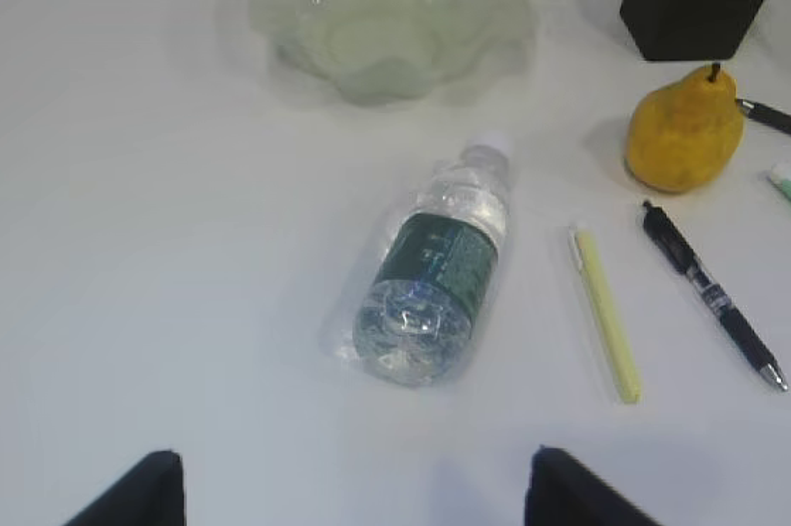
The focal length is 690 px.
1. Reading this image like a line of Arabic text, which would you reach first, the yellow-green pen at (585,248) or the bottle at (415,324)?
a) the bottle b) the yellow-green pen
b) the yellow-green pen
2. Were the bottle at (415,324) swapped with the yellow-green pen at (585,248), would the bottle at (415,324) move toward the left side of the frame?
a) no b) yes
a) no
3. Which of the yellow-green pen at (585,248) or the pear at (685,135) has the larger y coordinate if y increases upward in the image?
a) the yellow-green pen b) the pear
b) the pear
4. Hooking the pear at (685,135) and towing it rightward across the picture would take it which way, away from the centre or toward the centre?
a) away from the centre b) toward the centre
a) away from the centre
